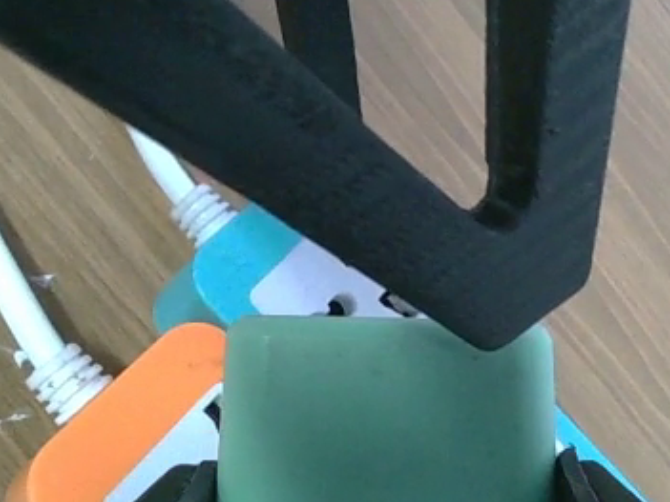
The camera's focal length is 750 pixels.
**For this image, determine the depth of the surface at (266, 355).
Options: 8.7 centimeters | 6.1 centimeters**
8.7 centimeters

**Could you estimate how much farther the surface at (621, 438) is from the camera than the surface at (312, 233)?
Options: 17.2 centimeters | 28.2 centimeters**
17.2 centimeters

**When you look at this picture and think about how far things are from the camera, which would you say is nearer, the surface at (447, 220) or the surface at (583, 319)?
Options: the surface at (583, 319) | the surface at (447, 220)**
the surface at (447, 220)

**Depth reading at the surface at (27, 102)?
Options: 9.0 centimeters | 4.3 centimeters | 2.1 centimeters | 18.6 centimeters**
18.6 centimeters

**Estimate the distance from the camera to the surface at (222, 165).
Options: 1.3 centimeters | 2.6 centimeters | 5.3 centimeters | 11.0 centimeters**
5.3 centimeters

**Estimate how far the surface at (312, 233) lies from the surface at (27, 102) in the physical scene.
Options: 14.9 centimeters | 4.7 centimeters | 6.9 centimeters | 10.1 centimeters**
14.9 centimeters

